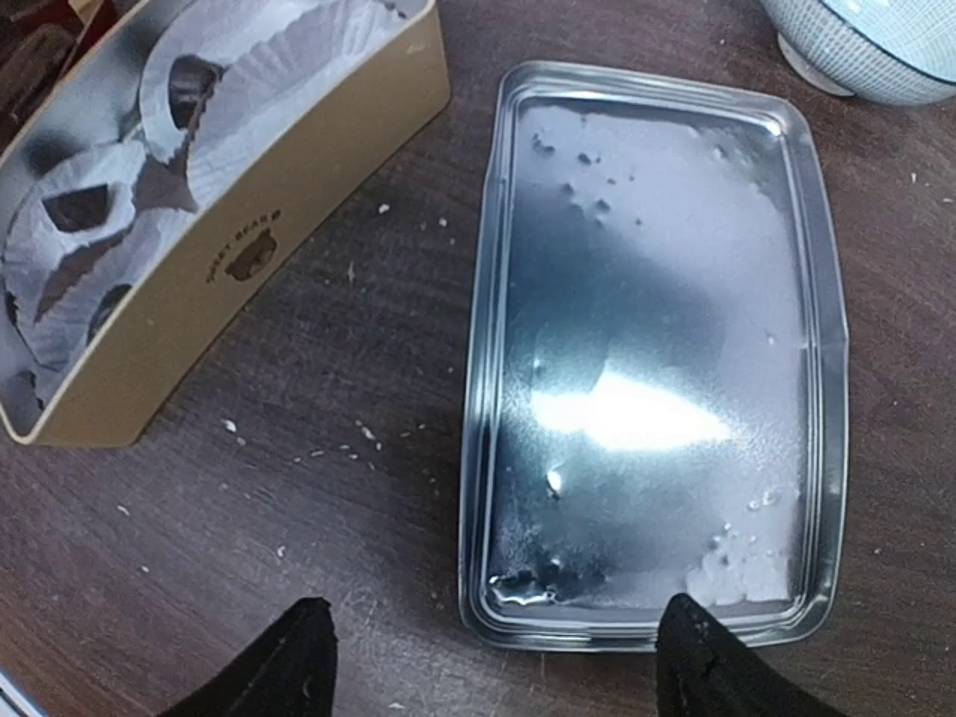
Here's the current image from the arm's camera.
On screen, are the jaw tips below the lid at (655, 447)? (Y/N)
Y.
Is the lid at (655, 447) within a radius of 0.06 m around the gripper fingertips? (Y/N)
N.
